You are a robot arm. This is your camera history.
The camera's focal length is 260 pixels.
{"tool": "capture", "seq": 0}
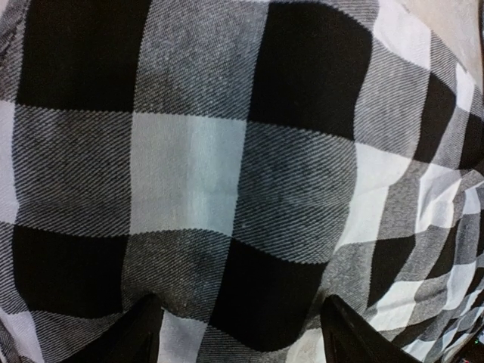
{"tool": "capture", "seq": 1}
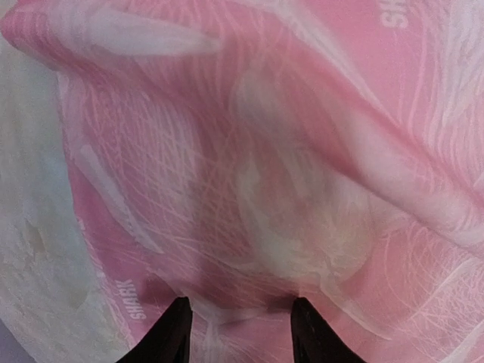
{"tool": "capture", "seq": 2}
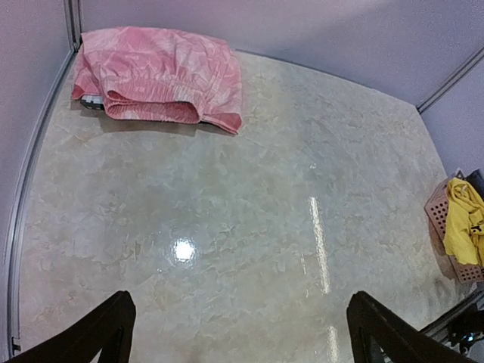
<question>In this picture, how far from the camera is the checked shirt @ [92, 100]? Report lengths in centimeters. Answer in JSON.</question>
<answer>{"answer_cm": 37}</answer>
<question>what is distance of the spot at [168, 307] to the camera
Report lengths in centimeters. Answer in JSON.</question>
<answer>{"answer_cm": 31}</answer>
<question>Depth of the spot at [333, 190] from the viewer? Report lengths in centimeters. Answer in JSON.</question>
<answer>{"answer_cm": 48}</answer>
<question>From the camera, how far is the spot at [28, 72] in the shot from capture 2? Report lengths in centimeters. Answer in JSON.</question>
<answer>{"answer_cm": 32}</answer>
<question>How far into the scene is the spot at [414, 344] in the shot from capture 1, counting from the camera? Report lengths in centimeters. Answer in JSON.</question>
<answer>{"answer_cm": 10}</answer>
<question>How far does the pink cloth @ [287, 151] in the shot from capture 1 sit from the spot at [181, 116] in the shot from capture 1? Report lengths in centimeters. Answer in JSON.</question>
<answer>{"answer_cm": 3}</answer>
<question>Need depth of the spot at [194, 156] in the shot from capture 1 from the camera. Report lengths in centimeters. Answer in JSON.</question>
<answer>{"answer_cm": 8}</answer>
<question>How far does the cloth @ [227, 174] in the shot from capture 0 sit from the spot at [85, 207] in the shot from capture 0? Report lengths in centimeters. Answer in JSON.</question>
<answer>{"answer_cm": 5}</answer>
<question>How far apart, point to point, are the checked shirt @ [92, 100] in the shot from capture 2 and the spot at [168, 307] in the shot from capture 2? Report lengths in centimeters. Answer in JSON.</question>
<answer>{"answer_cm": 34}</answer>
